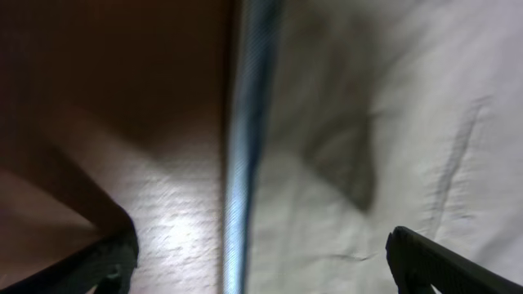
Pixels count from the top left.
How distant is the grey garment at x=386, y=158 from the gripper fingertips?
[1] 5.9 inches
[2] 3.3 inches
2
